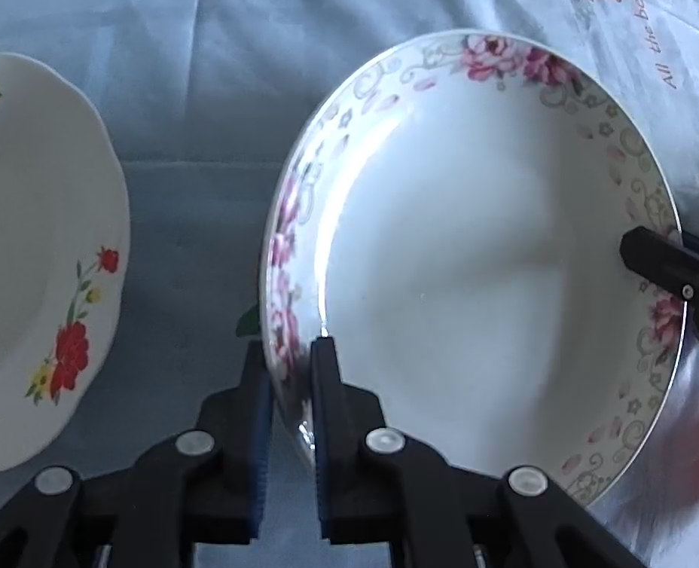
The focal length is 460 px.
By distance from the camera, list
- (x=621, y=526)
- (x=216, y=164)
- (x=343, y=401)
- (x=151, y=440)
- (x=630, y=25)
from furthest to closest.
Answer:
(x=630, y=25) > (x=621, y=526) > (x=216, y=164) > (x=151, y=440) > (x=343, y=401)

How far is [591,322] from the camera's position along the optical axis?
6.98 inches

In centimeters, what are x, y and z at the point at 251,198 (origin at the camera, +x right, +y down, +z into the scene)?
(-4.0, -3.5, 18.4)

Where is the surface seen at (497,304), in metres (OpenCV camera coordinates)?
(0.056, 0.009, 0.168)

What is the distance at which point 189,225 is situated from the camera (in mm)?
176

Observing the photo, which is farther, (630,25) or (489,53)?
(630,25)

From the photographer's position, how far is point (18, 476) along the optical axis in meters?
0.145

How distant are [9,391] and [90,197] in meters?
0.083

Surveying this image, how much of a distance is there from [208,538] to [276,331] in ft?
0.193

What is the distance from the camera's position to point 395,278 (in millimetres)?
154

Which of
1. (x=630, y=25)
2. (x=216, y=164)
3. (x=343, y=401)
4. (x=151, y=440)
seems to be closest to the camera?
(x=343, y=401)

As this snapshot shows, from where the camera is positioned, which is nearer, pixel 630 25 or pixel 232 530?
pixel 232 530

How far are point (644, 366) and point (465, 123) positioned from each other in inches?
4.92

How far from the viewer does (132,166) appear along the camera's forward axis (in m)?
0.174

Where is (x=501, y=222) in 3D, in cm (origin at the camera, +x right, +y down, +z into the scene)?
(5.9, -2.2, 16.9)

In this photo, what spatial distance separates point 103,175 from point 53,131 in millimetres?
36

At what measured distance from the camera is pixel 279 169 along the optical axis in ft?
0.618

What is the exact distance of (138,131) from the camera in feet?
0.576

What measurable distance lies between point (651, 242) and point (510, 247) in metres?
0.062

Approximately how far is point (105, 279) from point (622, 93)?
313mm

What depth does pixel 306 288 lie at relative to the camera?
13.9 centimetres

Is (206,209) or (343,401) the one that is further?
(206,209)

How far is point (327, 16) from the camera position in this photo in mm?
204
